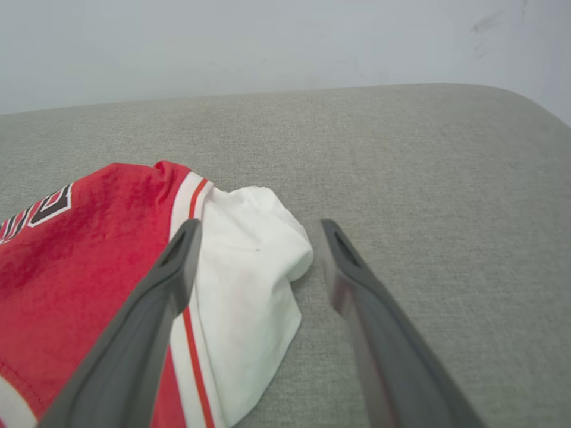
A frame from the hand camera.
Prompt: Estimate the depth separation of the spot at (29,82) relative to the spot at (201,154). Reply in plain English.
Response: Close to 9.4 inches.

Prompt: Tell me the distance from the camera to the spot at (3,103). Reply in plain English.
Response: I'd estimate 20.8 inches.

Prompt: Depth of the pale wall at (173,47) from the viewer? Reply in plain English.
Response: 18.9 inches or so.

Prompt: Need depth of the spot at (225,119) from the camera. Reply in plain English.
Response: Around 12.4 inches.

